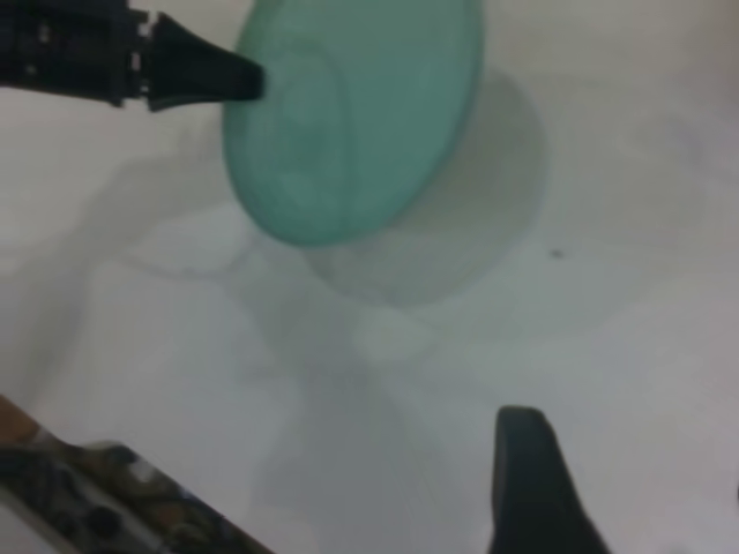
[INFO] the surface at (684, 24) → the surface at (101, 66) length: 37 cm
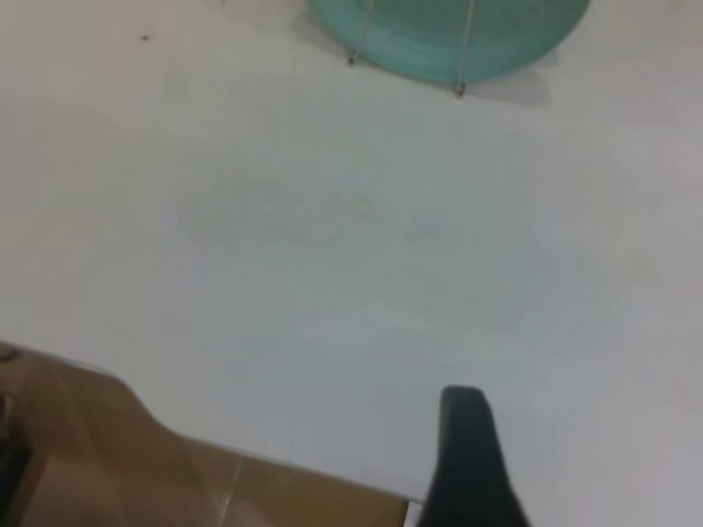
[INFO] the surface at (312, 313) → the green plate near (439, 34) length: 23 cm
